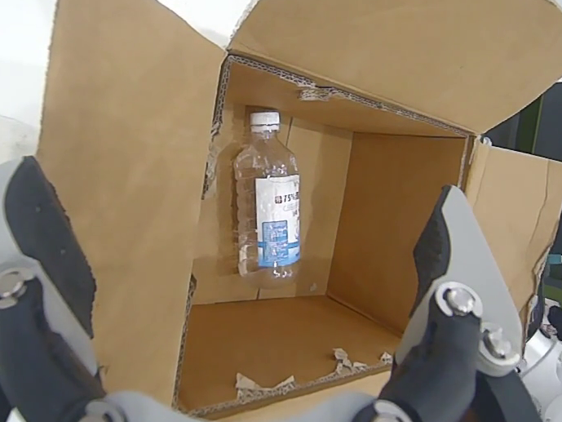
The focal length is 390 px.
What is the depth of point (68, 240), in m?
0.103
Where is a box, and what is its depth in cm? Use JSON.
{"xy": [397, 33], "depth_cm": 24.9}
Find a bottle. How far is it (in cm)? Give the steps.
Pixel: (267, 168)
Endpoints: (237, 200), (299, 197)
Span in the image = √((299 − 237)² + (200 − 197)²) = 62 px
True span ≈ 6.4 cm
Depth = focal length × true span / span in the image = 390 × 6.4 / 62 = 40.3 cm
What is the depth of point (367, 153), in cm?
49.6
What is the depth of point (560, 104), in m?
1.296
